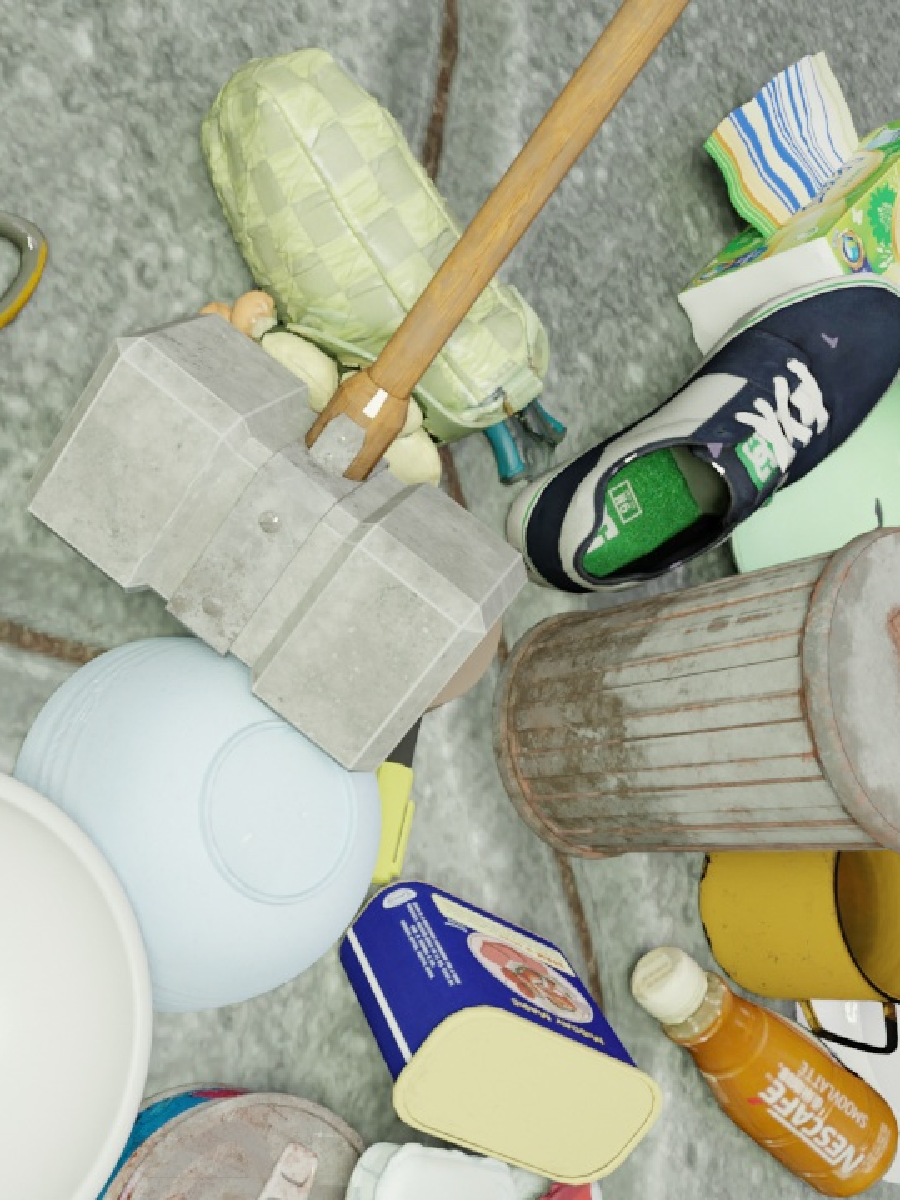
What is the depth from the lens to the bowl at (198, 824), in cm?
58.1
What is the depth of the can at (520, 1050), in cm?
62.0
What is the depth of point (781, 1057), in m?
0.711
